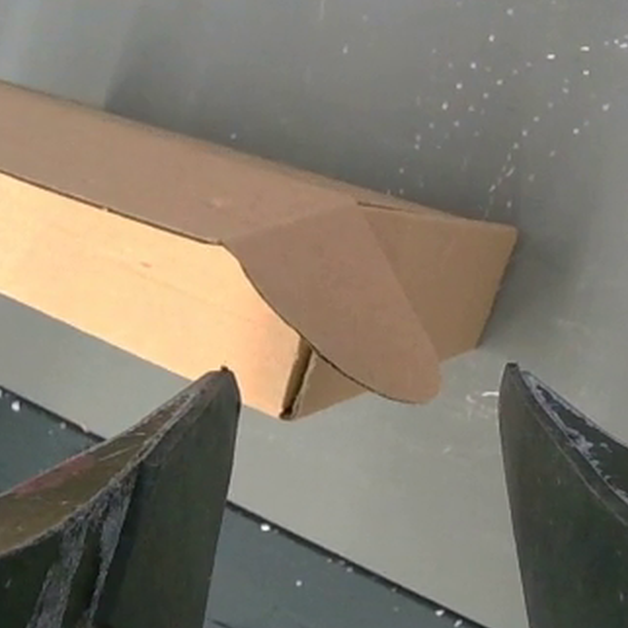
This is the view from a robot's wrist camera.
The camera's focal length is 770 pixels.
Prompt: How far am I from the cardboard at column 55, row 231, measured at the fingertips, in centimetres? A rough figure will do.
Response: 12 cm

